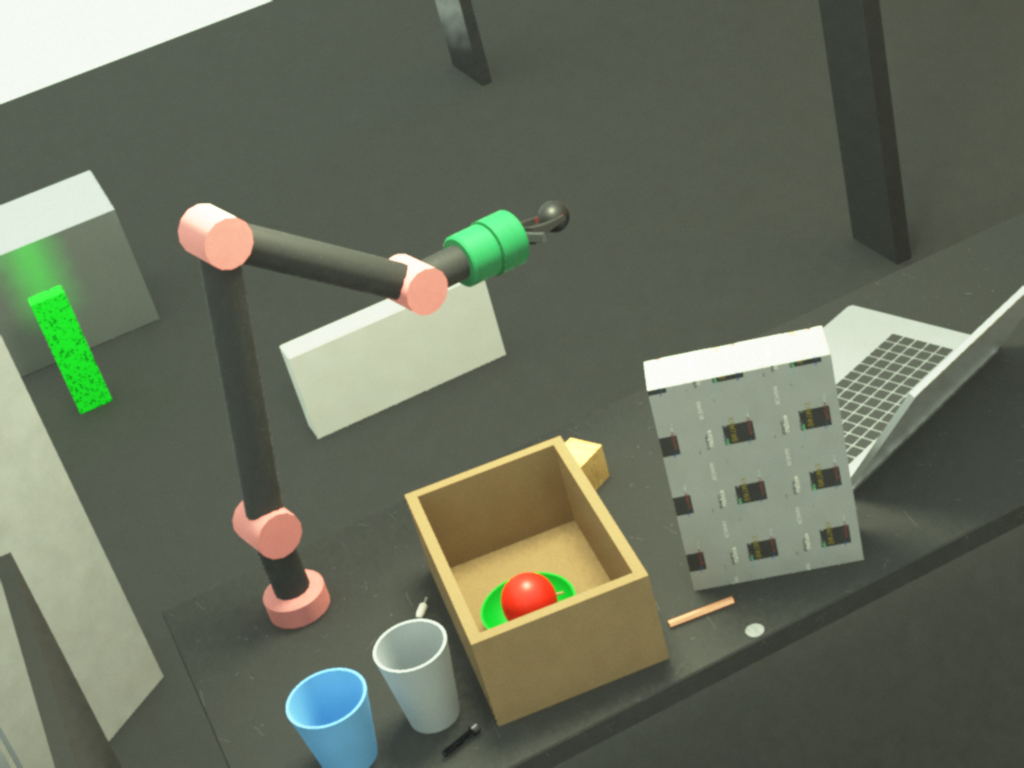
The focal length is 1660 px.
Prompt: What's the camera's distance to the ball at pixel 553,213?
Response: 2.06 metres

Prompt: What's the camera's distance to the box at pixel 756,457?
Response: 1.79 metres

Prompt: What's the camera's distance to the cup at pixel 329,706?
Response: 1.81 metres

Prompt: What's the camera's distance to point 189,133?
Response: 5.18 metres

Prompt: What's the camera's distance to the bolt at pixel 462,739?
Response: 1.77 metres

